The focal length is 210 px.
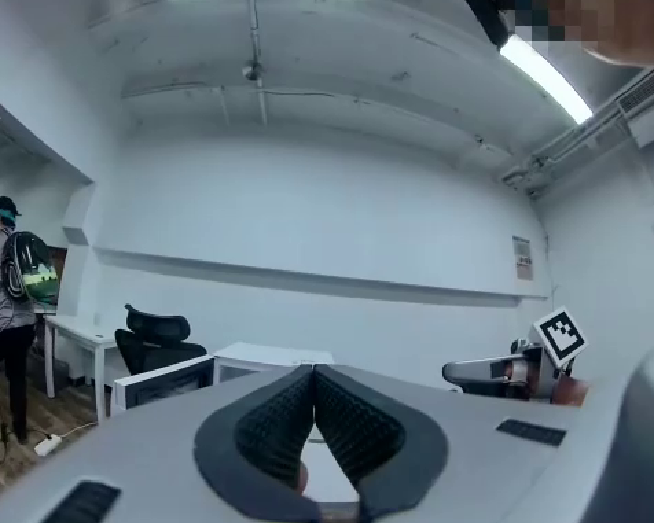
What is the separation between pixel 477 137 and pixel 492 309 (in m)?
1.889

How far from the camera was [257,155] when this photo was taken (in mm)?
1848

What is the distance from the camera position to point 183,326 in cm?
83.9

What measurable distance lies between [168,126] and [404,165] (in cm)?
272.8

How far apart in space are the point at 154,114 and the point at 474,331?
440.8 cm

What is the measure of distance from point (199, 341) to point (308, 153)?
205.0 centimetres

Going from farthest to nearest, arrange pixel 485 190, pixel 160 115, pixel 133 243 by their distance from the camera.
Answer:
pixel 485 190 → pixel 160 115 → pixel 133 243

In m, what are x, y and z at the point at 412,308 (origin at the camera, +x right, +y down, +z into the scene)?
(0.830, 0.446, 1.916)

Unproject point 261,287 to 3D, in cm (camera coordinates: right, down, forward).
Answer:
(-56.7, 22.8, 174.4)

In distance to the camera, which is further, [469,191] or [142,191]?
[469,191]

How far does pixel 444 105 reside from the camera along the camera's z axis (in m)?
1.745

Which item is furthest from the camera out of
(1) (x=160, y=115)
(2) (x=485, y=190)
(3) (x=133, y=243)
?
(2) (x=485, y=190)

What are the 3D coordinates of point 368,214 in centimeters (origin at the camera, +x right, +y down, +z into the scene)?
(38.7, -43.0, 188.3)

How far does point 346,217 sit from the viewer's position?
72.58 inches

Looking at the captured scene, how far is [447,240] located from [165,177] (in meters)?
2.906

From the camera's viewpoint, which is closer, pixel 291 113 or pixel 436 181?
pixel 291 113

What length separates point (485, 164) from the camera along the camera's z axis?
2.195 m

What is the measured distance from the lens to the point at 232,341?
5.263 ft

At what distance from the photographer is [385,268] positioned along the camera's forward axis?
179.4cm

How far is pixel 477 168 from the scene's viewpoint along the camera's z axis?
2292 millimetres

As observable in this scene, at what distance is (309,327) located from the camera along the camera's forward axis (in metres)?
1.734

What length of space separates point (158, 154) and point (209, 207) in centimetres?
101.9
